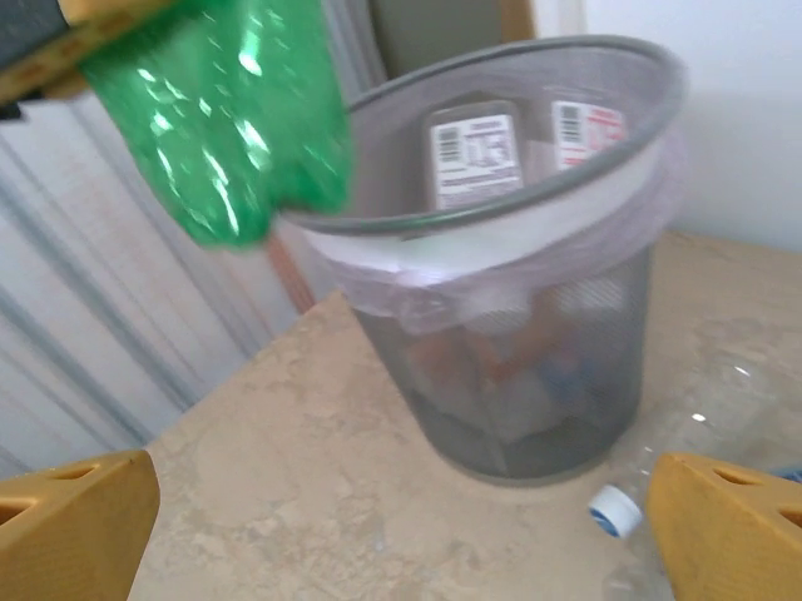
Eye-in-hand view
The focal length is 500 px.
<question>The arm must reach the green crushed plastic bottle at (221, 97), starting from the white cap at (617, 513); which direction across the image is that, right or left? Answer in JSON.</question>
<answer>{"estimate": "left"}</answer>
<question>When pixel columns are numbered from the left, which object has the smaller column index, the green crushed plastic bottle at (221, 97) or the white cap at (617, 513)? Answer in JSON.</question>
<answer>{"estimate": "the green crushed plastic bottle"}</answer>
